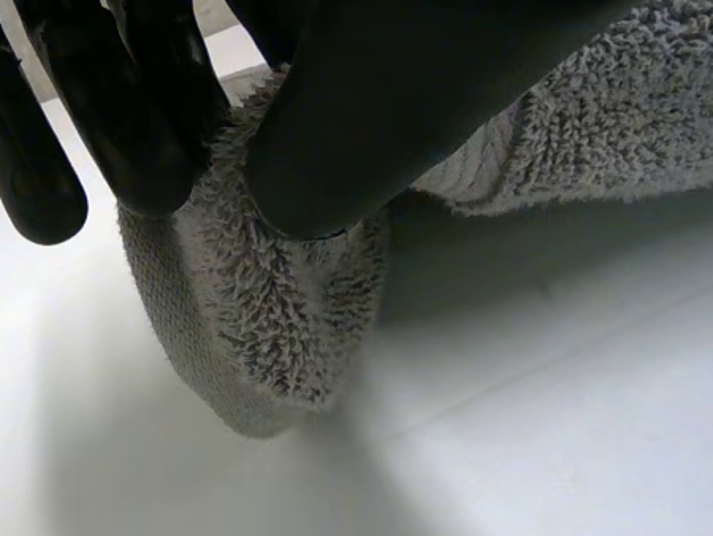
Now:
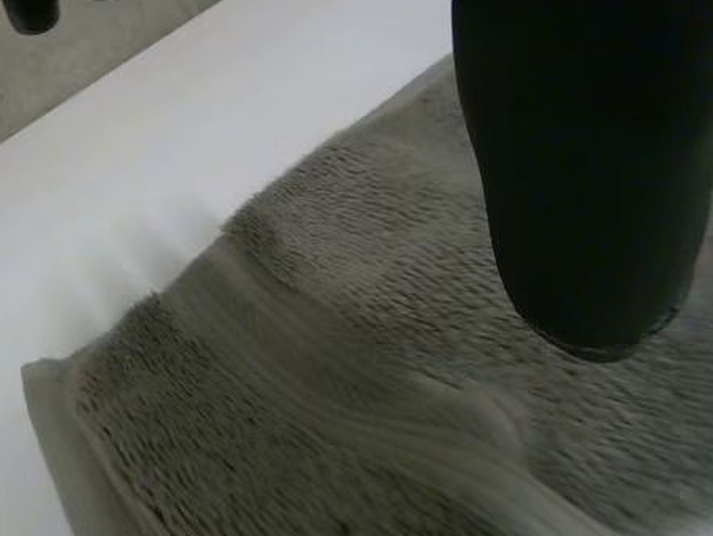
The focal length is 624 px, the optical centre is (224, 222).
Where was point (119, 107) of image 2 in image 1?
[239, 48]
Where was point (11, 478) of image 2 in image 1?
[96, 265]
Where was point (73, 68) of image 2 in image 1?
[206, 14]
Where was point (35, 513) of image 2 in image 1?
[110, 284]
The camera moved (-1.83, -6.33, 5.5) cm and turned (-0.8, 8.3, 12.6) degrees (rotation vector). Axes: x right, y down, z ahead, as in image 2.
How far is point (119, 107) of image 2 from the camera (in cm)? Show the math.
In image 1: (239, 48)
Lens distortion: small
With the camera's turn undone = (239, 48) rotated by (0.8, -8.3, -12.6) degrees = (109, 48)
Parallax in y = 48 − 107 = -59 px
Pixels from centre = 48 − 222 = -174 px
Depth = (focal length × move down − pixels from centre × move ahead) / parallax = (624 × (-6.33) − (-174) × 5.5) / (-59) = (-3949.92 − (-957)) / (-59) = -2992.92 / (-59) = 50.7 cm
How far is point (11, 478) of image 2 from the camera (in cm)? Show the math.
In image 1: (96, 265)
Lens distortion: small
With the camera's turn undone = (96, 265) rotated by (0.8, -8.3, -12.6) degrees = (11, 296)
Parallax in y = 296 − 478 = -182 px
Pixels from centre = 296 − 222 = 74 px
Depth = (focal length × move down − pixels from centre × move ahead) / parallax = (624 × (-6.33) − 74 × 5.5) / (-182) = (-3949.92 − 407) / (-182) = -4356.92 / (-182) = 23.9 cm
